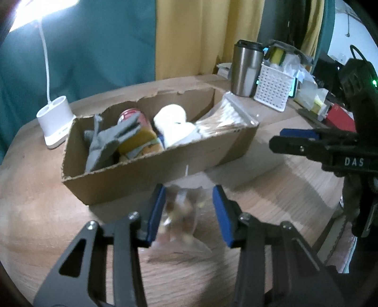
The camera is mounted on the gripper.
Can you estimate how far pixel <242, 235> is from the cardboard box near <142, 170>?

The distance of the cardboard box near <142, 170> from pixel <242, 235> is about 11.0 cm.

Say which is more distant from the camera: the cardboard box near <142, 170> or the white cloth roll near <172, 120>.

Between the cardboard box near <142, 170> and the white cloth roll near <172, 120>, the object deeper in the scene is the white cloth roll.

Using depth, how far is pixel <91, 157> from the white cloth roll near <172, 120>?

A straight line from pixel <91, 157> to the white cloth roll near <172, 120> would be 12.4 cm long.

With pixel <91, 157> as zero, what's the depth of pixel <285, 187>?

The extra depth of pixel <285, 187> over pixel <91, 157> is 3.2 cm.

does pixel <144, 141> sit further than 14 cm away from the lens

Yes

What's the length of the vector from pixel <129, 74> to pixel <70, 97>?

As the crow flies, pixel <129, 74> to pixel <70, 97> is 22.7 cm.

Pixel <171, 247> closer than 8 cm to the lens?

No

